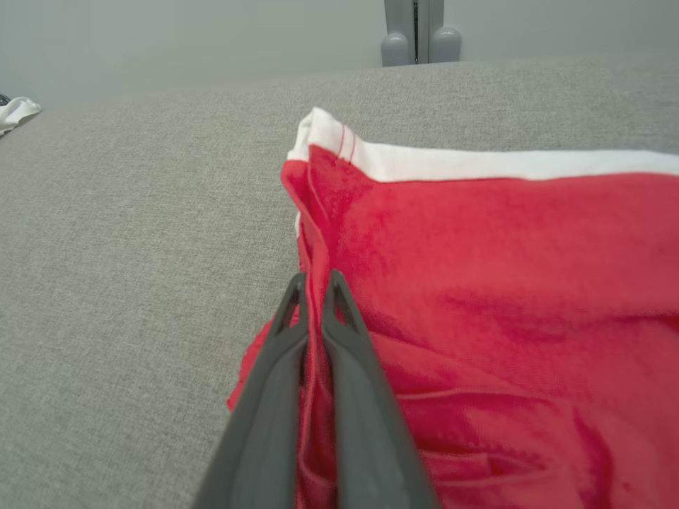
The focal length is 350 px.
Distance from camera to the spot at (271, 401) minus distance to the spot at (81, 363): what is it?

-10.3 cm

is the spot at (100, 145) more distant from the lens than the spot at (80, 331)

Yes

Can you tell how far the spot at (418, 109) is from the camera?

22.1 cm

